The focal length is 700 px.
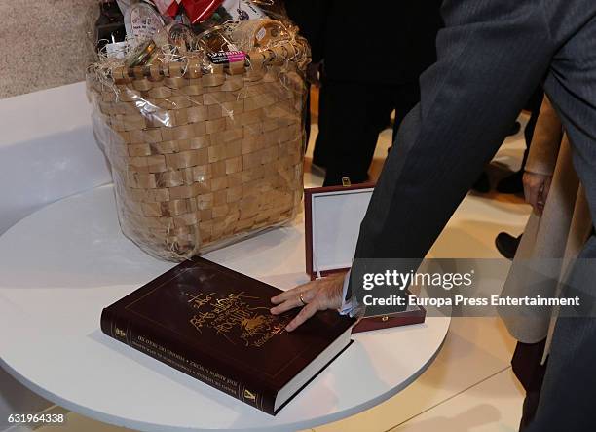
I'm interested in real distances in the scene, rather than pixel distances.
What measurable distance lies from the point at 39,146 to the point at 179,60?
404mm

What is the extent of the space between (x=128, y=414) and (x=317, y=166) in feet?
6.81

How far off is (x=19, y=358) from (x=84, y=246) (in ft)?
0.88

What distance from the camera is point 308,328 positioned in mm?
934

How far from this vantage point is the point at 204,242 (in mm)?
1099

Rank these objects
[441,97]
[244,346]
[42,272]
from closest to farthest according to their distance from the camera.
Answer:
1. [441,97]
2. [244,346]
3. [42,272]

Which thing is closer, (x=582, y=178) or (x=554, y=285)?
(x=582, y=178)

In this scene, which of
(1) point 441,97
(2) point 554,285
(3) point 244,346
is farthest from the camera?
(2) point 554,285

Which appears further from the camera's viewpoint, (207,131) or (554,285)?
(554,285)

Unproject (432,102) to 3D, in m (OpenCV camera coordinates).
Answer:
(0.14, -0.12, 0.73)

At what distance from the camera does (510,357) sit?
6.25 feet

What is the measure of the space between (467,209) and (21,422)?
5.82 ft

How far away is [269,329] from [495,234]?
175 cm

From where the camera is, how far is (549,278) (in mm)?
1456

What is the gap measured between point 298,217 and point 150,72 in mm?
409

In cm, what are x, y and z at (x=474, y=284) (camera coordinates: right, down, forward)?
(56, 22, 225)

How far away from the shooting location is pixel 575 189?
1316mm

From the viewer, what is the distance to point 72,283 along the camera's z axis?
3.46 feet

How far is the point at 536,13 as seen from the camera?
25.6 inches

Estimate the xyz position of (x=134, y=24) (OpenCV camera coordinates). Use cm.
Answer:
(-24, -28, 103)

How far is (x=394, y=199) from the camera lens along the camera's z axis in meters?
0.79

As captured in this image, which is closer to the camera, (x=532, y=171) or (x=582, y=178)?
(x=582, y=178)

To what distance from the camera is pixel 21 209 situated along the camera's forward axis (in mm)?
1264
